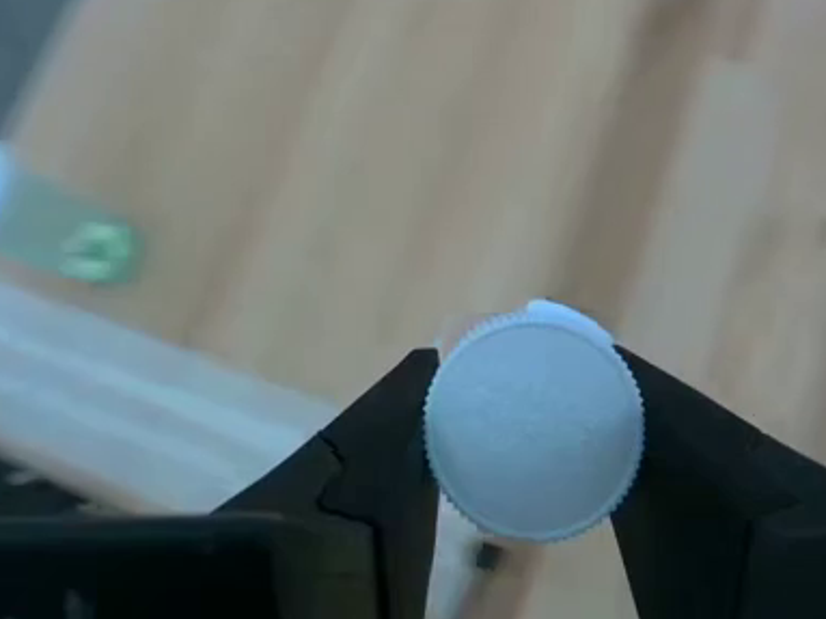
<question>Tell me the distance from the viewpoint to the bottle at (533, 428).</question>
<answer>I'd say 8.0 cm.</answer>
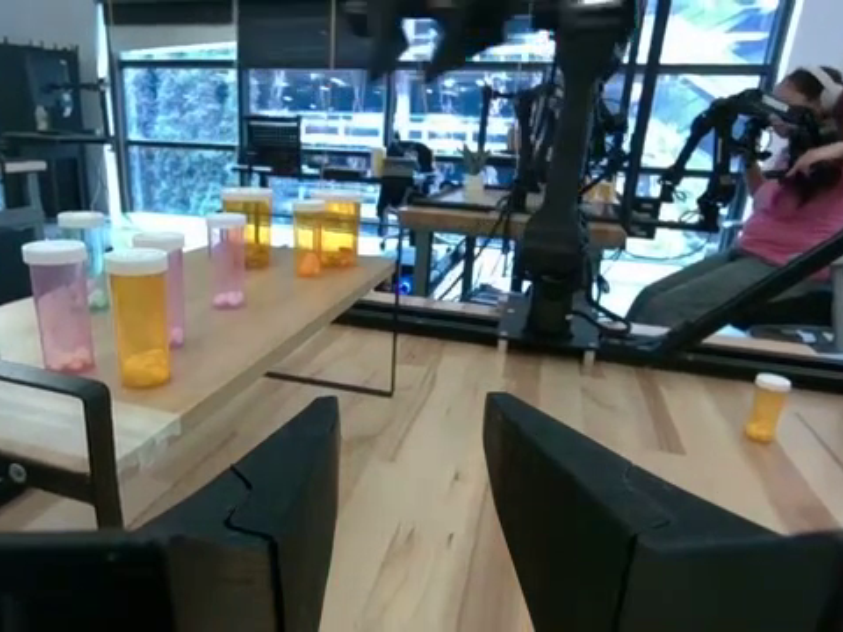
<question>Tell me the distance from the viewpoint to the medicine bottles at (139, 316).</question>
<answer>I'd say 25.5 cm.</answer>
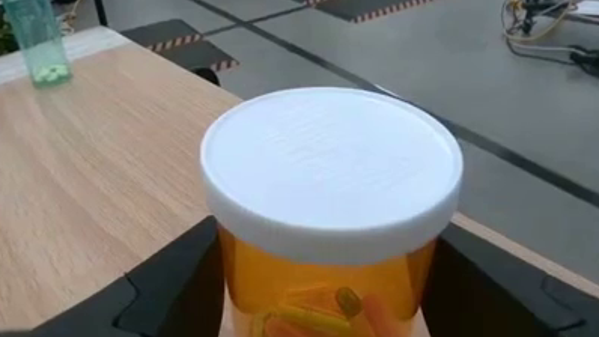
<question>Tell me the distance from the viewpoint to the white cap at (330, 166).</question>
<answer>I'd say 8.6 cm.</answer>
